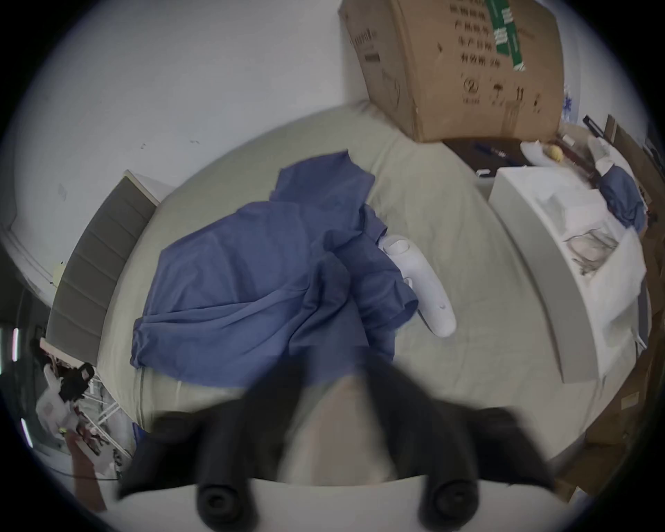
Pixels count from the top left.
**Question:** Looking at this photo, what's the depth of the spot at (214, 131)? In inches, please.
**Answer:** 29.6 in, roughly.

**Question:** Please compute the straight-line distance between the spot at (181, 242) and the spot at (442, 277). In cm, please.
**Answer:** approx 58.4 cm

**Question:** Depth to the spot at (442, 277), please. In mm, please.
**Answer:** Around 206 mm.

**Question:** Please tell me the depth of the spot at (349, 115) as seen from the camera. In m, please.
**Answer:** Approximately 0.583 m.

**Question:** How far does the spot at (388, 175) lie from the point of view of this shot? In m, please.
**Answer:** The spot at (388, 175) sits about 0.323 m away.

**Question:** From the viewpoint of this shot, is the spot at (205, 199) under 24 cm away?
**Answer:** No

